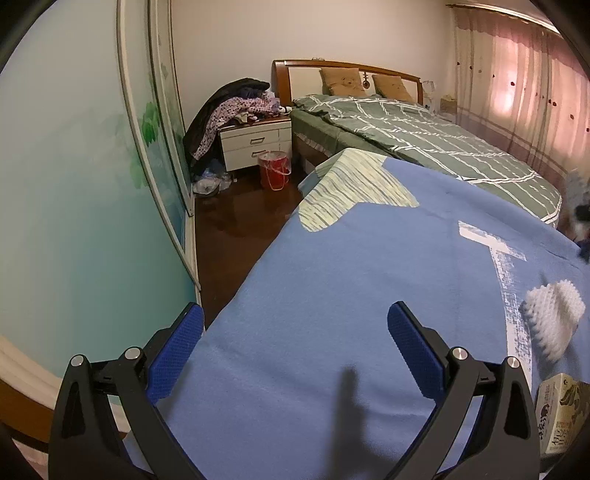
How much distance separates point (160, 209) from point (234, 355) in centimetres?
75.2

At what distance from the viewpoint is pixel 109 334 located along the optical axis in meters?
0.263

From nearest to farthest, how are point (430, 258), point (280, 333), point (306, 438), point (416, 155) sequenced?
1. point (306, 438)
2. point (280, 333)
3. point (430, 258)
4. point (416, 155)

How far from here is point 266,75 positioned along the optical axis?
1.668 m

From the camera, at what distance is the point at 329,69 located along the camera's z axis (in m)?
1.679

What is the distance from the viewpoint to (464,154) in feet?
3.323

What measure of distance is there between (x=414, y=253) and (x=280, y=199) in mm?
1534

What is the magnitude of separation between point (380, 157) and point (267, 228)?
117.7cm

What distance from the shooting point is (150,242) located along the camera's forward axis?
594 millimetres

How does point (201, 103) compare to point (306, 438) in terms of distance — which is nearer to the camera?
point (306, 438)

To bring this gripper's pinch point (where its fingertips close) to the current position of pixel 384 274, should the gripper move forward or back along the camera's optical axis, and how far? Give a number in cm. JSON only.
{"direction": "forward", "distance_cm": 4.6}

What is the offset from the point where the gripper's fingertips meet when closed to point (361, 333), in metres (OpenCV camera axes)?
(0.047, 0.027, 0.010)

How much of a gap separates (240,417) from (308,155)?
5.552 feet

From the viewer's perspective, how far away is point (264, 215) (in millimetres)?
1541

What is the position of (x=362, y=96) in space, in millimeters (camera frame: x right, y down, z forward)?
(678, -1422, 1791)

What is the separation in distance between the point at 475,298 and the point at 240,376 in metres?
0.200

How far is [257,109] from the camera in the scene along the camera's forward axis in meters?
1.542

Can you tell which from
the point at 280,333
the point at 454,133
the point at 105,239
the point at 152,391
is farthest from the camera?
the point at 454,133

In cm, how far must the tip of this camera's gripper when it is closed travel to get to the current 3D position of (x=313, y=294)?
4.0

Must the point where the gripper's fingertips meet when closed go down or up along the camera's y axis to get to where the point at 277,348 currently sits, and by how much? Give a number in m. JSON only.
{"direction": "down", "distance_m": 0.034}

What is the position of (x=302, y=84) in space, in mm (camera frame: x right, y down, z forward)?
(97, -1500, 1756)

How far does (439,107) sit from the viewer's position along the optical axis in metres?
2.387

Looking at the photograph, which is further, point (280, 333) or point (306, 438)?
point (280, 333)

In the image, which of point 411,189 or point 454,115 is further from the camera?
point 454,115

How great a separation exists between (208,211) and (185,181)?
0.296 metres

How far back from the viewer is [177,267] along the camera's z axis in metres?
0.824

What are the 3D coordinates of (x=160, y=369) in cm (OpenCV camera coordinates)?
(-4.8, 4.6, 6.3)
